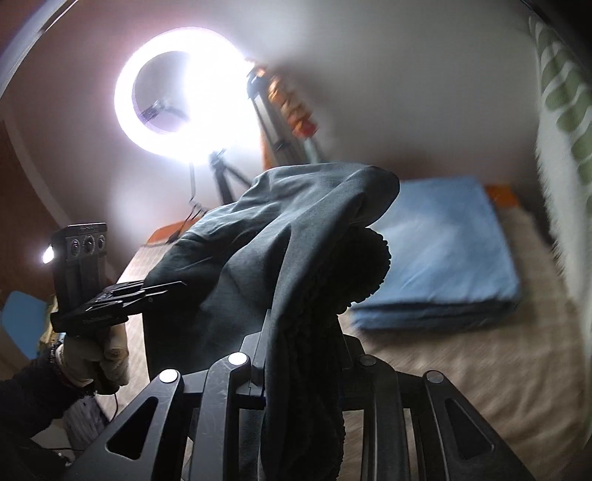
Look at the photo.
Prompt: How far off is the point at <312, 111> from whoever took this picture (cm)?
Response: 38.2 cm

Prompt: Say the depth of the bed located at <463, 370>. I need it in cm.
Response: 19.5 cm

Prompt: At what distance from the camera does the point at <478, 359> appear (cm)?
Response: 19.5 cm

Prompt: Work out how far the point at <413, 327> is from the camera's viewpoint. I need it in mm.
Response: 254 mm

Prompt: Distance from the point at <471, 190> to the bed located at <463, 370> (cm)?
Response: 30.3 cm

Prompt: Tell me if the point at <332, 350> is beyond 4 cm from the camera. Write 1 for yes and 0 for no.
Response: 1

